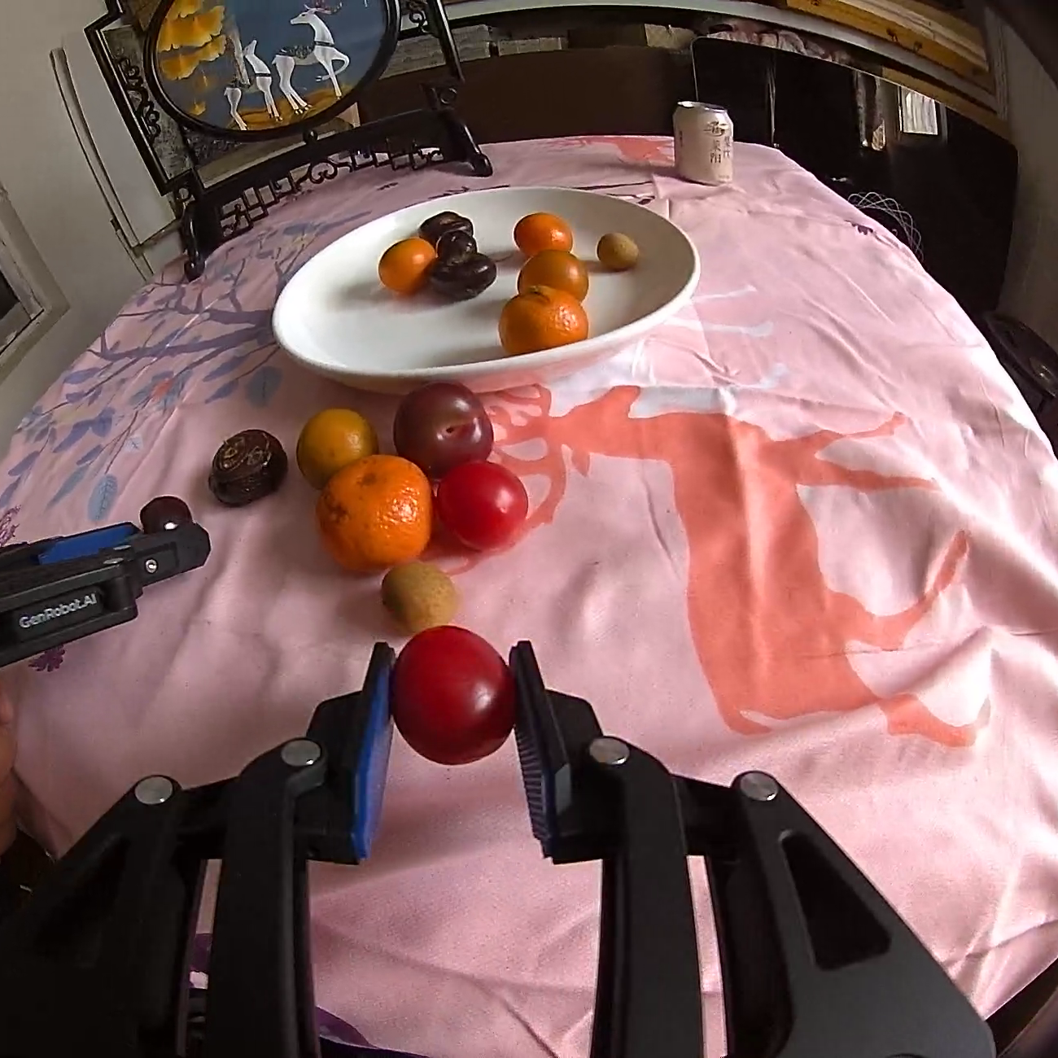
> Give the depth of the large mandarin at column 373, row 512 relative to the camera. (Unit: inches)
Roughly 6.5 in from the viewpoint.
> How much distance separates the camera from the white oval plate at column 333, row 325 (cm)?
Roughly 28.7 cm.
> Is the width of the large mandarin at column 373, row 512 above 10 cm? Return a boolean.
false
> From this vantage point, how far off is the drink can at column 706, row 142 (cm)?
Estimated at 33.8 cm.
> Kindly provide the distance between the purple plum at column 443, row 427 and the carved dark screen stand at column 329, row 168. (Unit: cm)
55.0 cm or so.
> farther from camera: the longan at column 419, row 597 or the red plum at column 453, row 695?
Looks like the longan.
